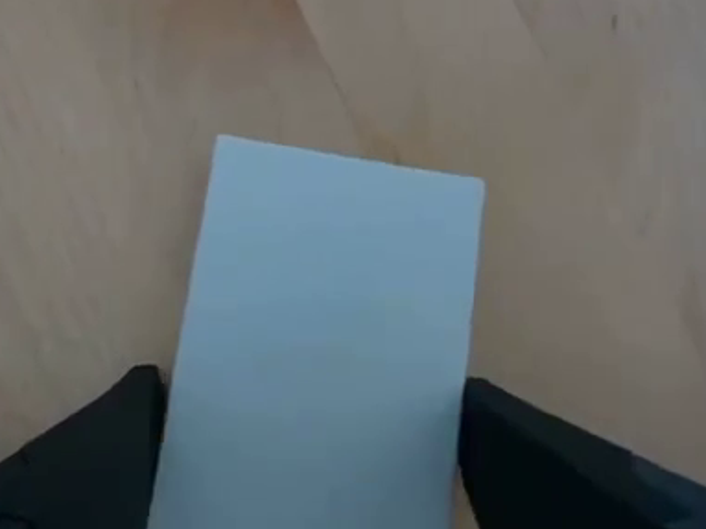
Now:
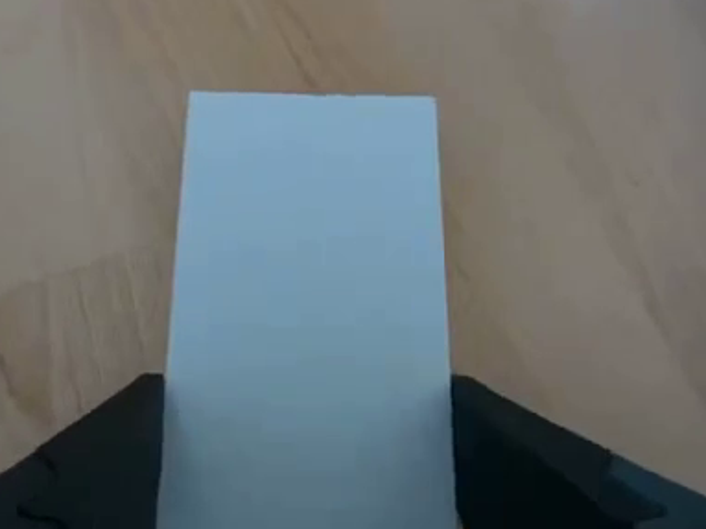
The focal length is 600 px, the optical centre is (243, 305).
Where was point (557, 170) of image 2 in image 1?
out of view
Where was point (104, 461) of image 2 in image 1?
on the gripper
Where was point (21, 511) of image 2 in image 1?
on the gripper
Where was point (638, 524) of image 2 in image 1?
on the gripper
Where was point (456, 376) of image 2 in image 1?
on the gripper
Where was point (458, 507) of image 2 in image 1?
on the gripper
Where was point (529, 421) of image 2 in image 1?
on the gripper
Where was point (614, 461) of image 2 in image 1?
on the gripper
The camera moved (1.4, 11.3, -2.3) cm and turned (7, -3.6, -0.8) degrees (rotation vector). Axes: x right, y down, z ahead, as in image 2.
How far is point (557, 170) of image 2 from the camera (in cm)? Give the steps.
Same point in image 1: out of view, so can't triangulate
Depth ≈ 11.3 cm
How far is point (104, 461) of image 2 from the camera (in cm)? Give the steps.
Same point in image 1: it moves with the camera, so can't triangulate
Depth ≈ 7.5 cm
